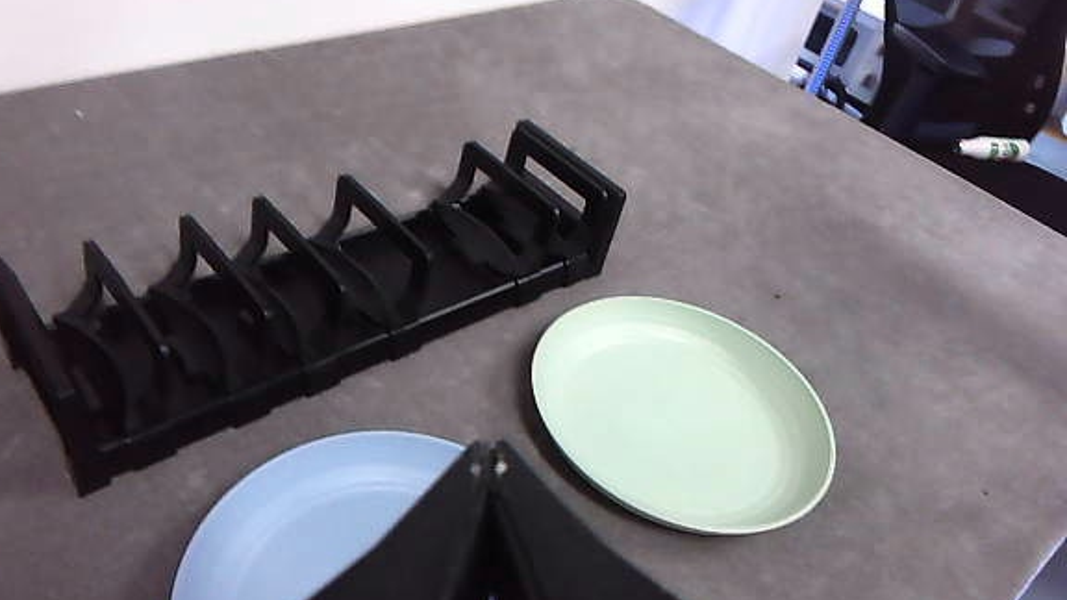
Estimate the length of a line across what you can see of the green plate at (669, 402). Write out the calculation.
Physical span: about 20.0 cm
Edge pixels: (540, 344), (827, 487)
Span in the image = sqrt((827 - 540)^2 + (487 - 344)^2) = 321 px
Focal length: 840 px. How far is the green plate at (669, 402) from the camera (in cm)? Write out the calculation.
Depth = focal length * physical span / span in the image = 840 * 20.0 / 321 = 52.3 cm
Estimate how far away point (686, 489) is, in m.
0.522
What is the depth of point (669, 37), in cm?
107.9
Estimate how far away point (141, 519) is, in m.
0.445
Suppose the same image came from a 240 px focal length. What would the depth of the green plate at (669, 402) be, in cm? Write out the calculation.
Depth = focal length * physical span / span in the image = 240 * 20.0 / 321 = 15.0 cm
